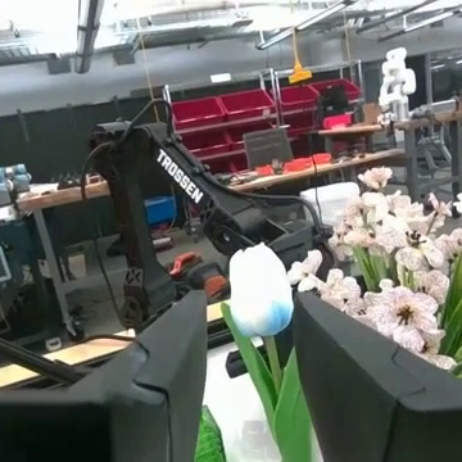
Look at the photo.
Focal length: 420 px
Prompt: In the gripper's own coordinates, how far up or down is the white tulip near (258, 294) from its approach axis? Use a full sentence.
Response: In the end effector's frame, the vertical correction needed to align with the white tulip near (258, 294) is 4.4 centimeters down.

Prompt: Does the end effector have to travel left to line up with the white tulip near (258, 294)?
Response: Nope

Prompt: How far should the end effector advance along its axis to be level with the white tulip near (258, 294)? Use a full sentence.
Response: Counting only the direction the gripper points, the white tulip near (258, 294) is ahead of the jaw tips by 8.4 centimeters.

